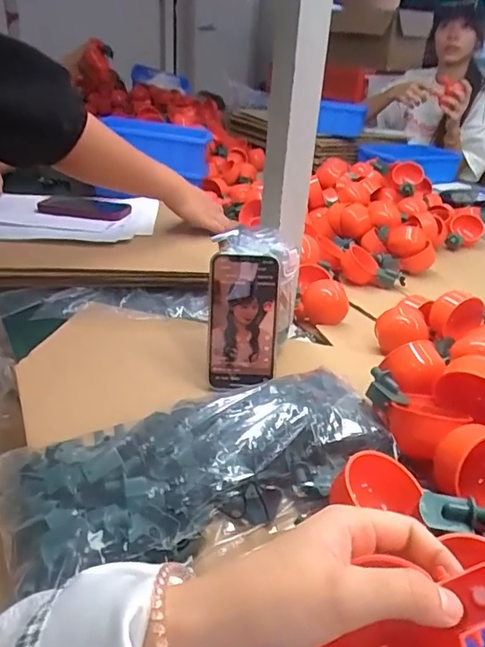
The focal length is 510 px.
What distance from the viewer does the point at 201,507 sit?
37.7 cm

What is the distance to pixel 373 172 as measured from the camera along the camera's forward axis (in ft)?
3.865

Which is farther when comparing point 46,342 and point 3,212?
point 3,212

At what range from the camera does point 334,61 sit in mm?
2598

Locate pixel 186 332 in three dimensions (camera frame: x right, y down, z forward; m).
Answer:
(-0.071, 0.011, 0.647)

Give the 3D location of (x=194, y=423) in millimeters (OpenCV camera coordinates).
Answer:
(-39, 81, 418)

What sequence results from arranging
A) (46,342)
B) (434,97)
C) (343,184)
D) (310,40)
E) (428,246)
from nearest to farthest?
(310,40) → (46,342) → (428,246) → (343,184) → (434,97)

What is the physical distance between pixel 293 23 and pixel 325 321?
35.9cm

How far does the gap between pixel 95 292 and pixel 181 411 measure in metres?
0.356

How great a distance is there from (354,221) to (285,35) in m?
0.450

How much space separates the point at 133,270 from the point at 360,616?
2.000ft

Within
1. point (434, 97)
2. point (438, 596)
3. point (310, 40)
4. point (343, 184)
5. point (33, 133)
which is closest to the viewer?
point (438, 596)

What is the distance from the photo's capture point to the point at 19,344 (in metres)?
0.653

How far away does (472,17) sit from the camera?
1651 mm

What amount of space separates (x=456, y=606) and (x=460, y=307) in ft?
1.510

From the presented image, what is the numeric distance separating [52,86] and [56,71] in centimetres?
1.9

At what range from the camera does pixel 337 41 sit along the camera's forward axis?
8.087 ft

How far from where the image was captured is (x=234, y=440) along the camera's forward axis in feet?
1.301

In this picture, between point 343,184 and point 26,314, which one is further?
point 343,184

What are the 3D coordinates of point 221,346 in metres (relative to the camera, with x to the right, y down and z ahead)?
(-0.023, 0.024, 0.547)

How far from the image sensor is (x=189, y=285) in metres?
0.753

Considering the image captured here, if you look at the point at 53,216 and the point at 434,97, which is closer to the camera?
the point at 53,216

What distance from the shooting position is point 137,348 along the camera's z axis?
620mm
